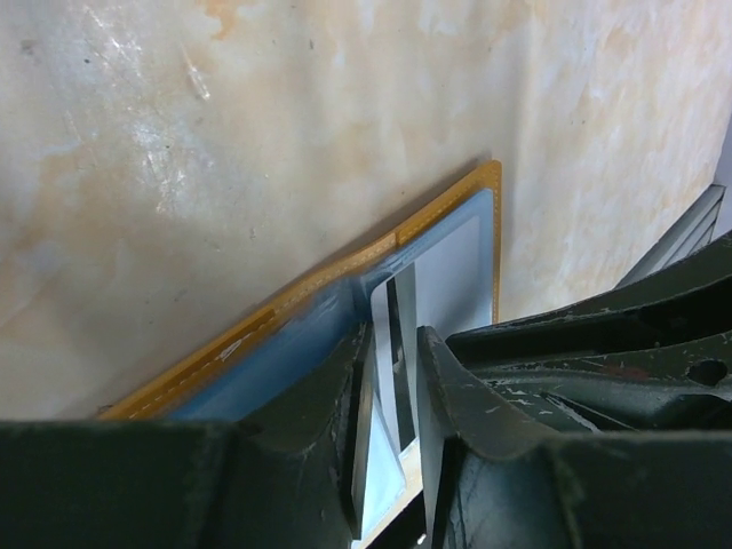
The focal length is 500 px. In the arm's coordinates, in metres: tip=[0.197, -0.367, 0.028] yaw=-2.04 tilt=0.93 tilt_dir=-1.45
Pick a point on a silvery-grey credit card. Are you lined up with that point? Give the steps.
Silvery-grey credit card: pixel (448, 280)
Where the gripper would land if lowered straight down: (376, 332)
Error right in the picture ≈ 0.038 m
Error up in the picture ≈ 0.006 m
Picture right, in the arm's axes = (cos(yaw), sin(yaw)) = (cos(-2.04), sin(-2.04)) = (-0.452, -0.892)
Picture up, in the arm's axes = (-sin(yaw), cos(yaw)) = (0.892, -0.452)
Move = error right × picture right + error up × picture up = 0.038 × (-0.452, -0.892) + 0.006 × (0.892, -0.452) = (-0.012, -0.037) m
Goal = tip + move = (0.197, -0.367) + (-0.012, -0.037) = (0.185, -0.404) m
Distance to move = √((-0.012)² + (-0.037)²) = 0.039 m
Lined up (within 0.02 m)? 0.039 ≥ 0.02, so no
